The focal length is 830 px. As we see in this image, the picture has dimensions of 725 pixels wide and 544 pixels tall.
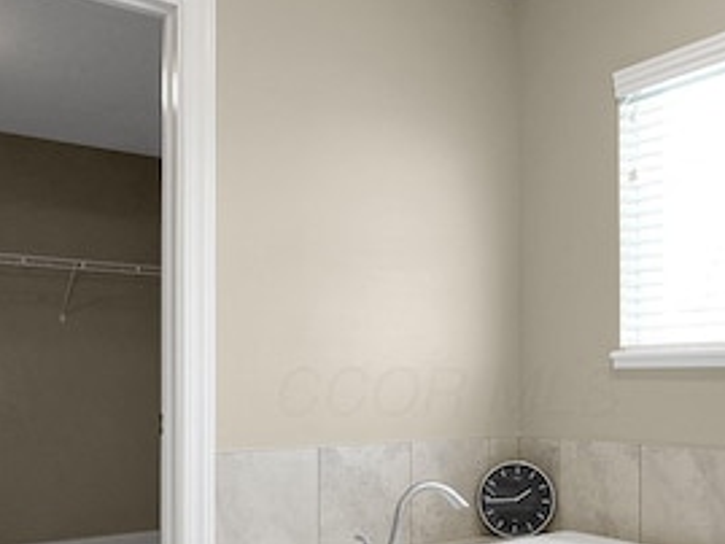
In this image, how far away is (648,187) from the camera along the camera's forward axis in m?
2.63

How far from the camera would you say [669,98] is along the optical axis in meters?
2.59

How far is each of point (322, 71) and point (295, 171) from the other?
1.11 feet

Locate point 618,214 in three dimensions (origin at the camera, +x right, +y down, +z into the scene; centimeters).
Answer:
(84, -18, 270)

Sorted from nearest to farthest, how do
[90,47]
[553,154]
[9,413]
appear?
[553,154], [90,47], [9,413]

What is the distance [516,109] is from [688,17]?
782 mm

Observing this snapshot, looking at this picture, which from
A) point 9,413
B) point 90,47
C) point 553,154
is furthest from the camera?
point 9,413

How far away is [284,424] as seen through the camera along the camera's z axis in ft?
8.15

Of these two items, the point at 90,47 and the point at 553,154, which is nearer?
the point at 553,154

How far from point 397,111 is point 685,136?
0.93 m

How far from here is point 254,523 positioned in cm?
237

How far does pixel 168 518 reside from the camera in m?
2.29

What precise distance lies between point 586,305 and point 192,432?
4.47 ft

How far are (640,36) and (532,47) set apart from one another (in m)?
0.53

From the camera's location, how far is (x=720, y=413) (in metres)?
2.29

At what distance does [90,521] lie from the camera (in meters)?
5.08

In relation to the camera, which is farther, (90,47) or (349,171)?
(90,47)

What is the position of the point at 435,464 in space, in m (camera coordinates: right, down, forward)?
(0.25, 0.66, 2.76)

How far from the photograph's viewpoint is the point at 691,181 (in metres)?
2.50

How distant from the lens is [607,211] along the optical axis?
2745mm

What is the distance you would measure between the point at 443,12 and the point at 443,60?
166 mm

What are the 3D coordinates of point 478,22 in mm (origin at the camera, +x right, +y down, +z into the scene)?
(431, -878, 3117)
